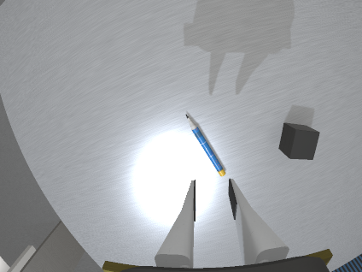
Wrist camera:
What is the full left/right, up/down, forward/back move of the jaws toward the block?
For the jaws to reach the block, they need to travel 11.8 cm to the right, 1.4 cm up and 7.3 cm forward.
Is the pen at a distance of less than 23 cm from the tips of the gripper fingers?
Yes.
